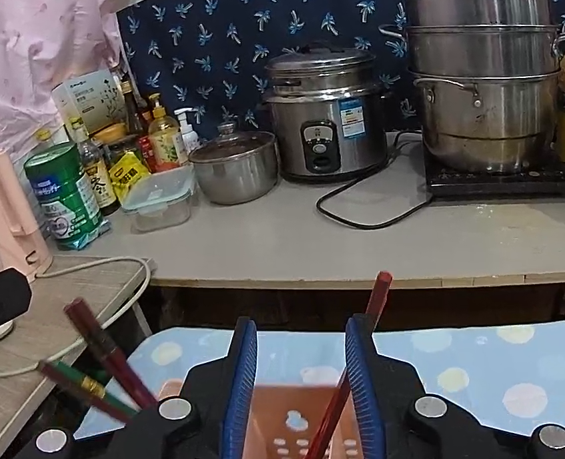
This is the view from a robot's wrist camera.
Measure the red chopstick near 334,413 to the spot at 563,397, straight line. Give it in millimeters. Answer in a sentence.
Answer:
distance from the red chopstick near 334,413 to the spot at 563,397 is roughly 271 mm
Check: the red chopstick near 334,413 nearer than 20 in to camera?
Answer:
Yes.
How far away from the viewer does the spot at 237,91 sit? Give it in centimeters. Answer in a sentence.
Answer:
The camera sees the spot at 237,91 at a depth of 111.8 cm.
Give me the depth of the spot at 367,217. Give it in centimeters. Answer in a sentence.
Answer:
From where the picture was taken, the spot at 367,217 is about 69.3 cm away.
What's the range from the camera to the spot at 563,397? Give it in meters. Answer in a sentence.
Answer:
From where the picture was taken, the spot at 563,397 is about 0.327 m away.
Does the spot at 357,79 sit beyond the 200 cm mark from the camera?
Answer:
No.
